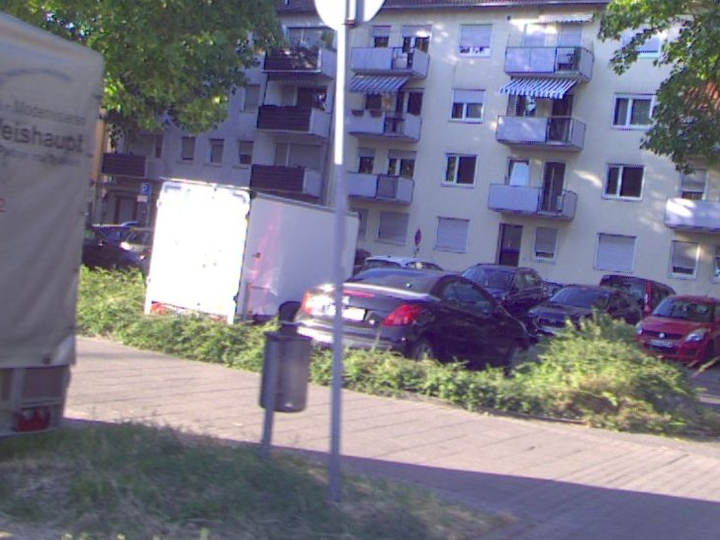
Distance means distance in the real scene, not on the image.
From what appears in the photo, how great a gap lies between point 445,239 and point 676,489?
36.1 metres

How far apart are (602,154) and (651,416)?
1214 inches

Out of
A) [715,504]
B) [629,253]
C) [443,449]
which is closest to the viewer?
[715,504]

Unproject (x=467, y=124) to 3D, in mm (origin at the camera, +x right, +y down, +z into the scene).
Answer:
(4759, -6177, 42905)

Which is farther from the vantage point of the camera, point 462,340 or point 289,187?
point 289,187

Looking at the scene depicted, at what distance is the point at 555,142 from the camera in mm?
39188

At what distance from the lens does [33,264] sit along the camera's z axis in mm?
5531

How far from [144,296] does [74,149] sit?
8991 millimetres

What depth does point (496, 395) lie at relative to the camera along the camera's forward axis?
9.94 meters

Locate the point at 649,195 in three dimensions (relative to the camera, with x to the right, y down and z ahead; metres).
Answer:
(11.52, -2.85, 38.30)

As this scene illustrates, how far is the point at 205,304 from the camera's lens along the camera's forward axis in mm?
12763

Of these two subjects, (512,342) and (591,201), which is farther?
(591,201)

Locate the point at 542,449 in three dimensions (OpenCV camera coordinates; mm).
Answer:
(1586, 1488, 8346)

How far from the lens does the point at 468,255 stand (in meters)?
42.5

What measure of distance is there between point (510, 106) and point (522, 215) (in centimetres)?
473

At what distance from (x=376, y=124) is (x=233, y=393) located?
3527 centimetres

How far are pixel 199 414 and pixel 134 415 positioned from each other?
62 cm

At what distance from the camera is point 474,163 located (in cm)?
4779

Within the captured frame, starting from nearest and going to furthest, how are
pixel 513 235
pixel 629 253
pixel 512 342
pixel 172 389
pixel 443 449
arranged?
pixel 443 449
pixel 172 389
pixel 512 342
pixel 629 253
pixel 513 235

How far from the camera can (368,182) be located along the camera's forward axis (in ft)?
144

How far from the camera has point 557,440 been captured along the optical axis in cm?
891

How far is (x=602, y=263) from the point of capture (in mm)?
39304
